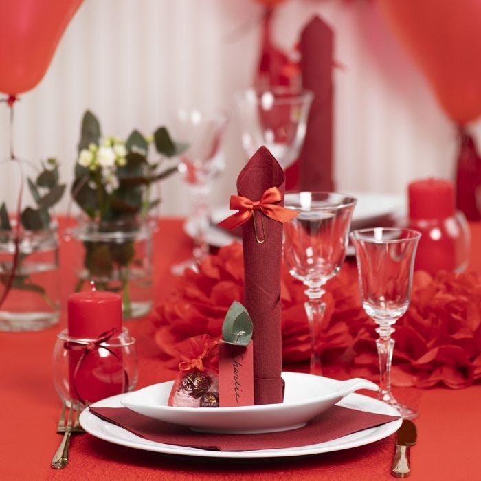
(1) Which one's nearer, the small glass vase at 116,262 or the red cloth napkin under plate at 245,442?
Solution: red cloth napkin under plate
(2) Along its longest axis, how long is the crystal stemmed glass at 386,291 (centimeters)?
Solution: 17
(3) the small glass vase at 116,262 how wide
Give it in centimeters.
Solution: 11
(4) If you measured the red cloth napkin under plate at 245,442 with a tape, what would you get along its longest side (centimeters)?
Solution: 25
(5) Next: overall length of the candle in glass holder at 90,355. Give it in centimeters.
Solution: 10
(6) How far into the scene is the napkin folded like a tower at 264,277, counting from the camera (centimeters)?
Solution: 127
(7) depth of the white dinner plate at 314,449
Give it in centimeters.
Solution: 119
